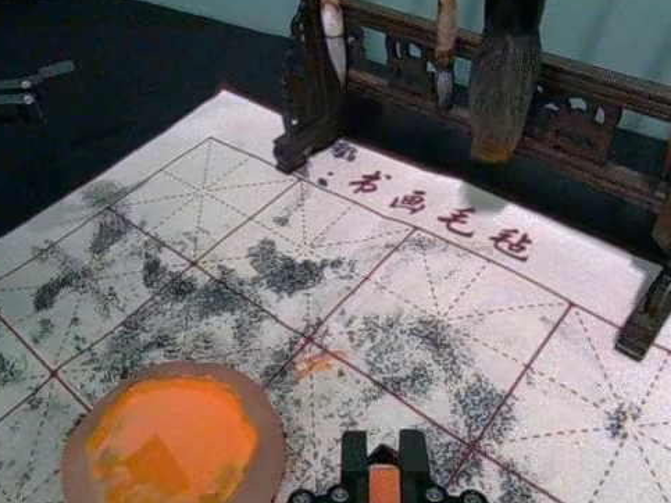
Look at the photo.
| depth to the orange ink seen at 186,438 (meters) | 0.238 |
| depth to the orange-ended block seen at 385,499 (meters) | 0.142 |
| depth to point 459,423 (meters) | 0.244 |
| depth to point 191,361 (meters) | 0.274 |
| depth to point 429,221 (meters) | 0.334 |
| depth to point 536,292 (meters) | 0.286 |
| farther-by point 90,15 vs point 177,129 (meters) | 0.199 |
